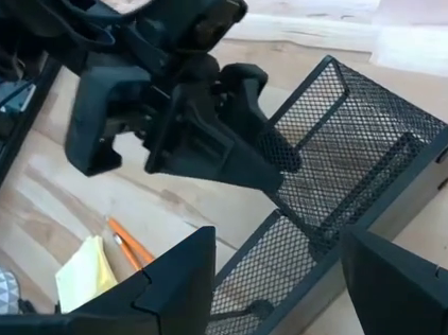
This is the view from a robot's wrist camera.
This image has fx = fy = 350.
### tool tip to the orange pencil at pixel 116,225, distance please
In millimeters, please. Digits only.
371

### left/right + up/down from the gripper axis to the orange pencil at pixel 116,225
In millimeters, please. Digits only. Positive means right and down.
-182, 143

